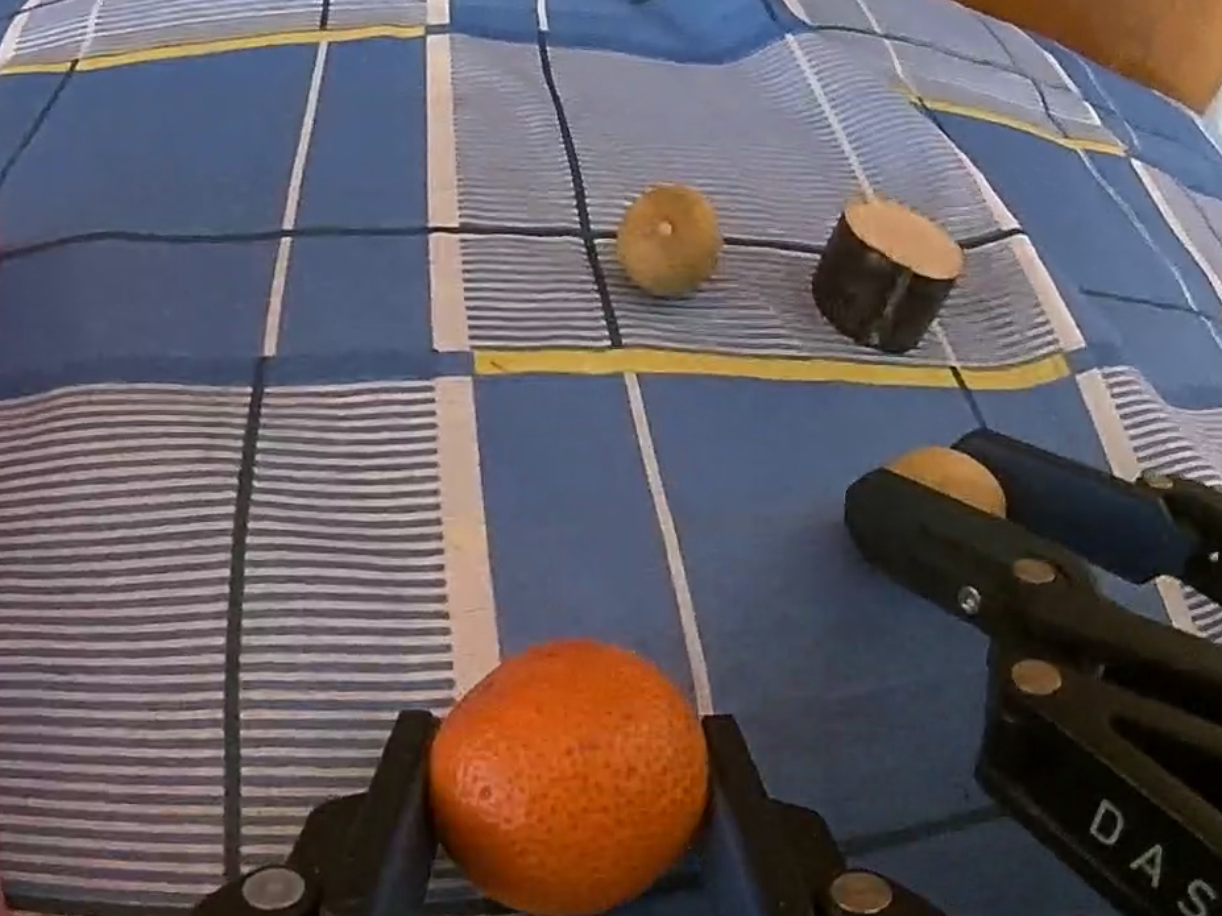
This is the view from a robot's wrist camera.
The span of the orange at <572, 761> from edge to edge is 0.035 m.
